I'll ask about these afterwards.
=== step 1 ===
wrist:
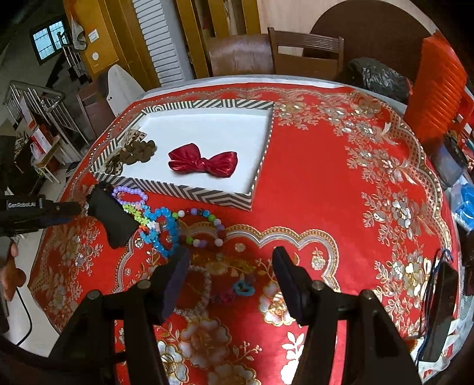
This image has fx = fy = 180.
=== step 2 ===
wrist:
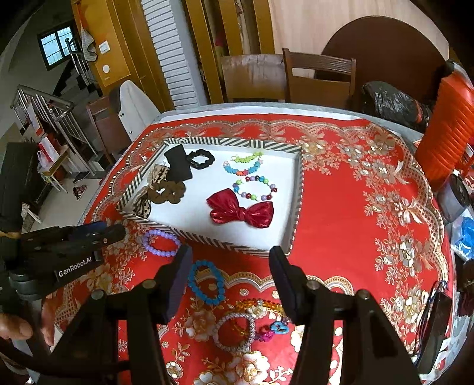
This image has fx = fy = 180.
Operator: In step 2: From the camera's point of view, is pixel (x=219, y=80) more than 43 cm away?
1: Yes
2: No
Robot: 1
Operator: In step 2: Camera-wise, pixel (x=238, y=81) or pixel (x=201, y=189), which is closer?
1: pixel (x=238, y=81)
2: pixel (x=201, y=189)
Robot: 2
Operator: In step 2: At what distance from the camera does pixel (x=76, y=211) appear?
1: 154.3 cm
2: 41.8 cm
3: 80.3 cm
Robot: 1
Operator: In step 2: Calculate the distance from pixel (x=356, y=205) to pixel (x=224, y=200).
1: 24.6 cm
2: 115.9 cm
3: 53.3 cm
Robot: 1
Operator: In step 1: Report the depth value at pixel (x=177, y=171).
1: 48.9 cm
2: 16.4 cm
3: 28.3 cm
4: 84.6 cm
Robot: 3
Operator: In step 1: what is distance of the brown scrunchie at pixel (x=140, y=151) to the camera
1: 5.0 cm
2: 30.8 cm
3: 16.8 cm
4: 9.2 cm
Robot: 2
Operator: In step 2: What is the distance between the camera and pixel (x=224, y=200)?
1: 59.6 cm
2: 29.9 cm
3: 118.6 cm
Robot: 2
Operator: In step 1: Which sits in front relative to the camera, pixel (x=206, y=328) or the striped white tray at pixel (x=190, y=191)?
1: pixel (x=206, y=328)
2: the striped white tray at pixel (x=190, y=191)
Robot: 1
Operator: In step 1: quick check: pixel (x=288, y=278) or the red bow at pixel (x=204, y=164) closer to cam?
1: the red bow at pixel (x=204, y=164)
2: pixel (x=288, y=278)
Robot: 2
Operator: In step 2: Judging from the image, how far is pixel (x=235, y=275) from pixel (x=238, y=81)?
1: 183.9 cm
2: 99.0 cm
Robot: 2
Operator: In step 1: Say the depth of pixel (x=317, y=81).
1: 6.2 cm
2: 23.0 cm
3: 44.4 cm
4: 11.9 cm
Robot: 3
